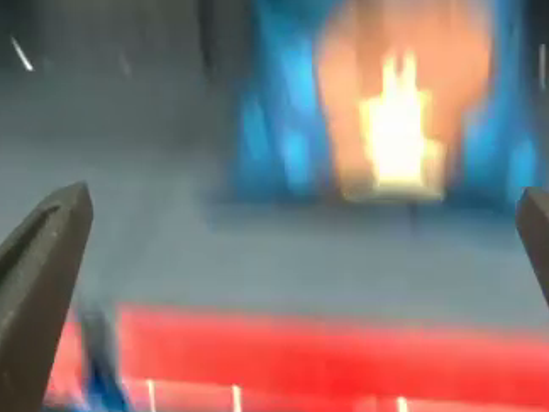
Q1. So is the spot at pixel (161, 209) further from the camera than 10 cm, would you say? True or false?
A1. true

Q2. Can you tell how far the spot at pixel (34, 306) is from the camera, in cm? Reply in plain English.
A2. In this image, the depth of the spot at pixel (34, 306) is roughly 9.2 cm.

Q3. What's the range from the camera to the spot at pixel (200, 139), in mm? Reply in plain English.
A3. From where the picture was taken, the spot at pixel (200, 139) is about 388 mm away.

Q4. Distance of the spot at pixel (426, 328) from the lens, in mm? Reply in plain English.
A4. The distance from the camera to the spot at pixel (426, 328) is 254 mm.

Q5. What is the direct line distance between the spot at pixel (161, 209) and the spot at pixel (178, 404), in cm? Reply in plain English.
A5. Going straight from the spot at pixel (161, 209) to the spot at pixel (178, 404) covers 11.3 cm.

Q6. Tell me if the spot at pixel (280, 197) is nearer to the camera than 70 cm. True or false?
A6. true

